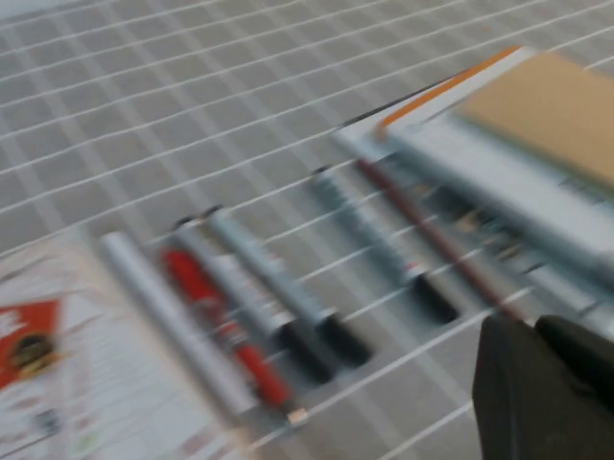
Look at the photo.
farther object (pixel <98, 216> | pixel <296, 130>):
Pixel <296, 130>
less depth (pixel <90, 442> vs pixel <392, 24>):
Pixel <90, 442>
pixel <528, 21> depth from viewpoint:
58.3 centimeters
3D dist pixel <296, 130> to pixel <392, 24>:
19.3 centimeters
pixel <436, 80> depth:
51.5 centimeters
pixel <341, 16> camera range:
58.7 centimeters
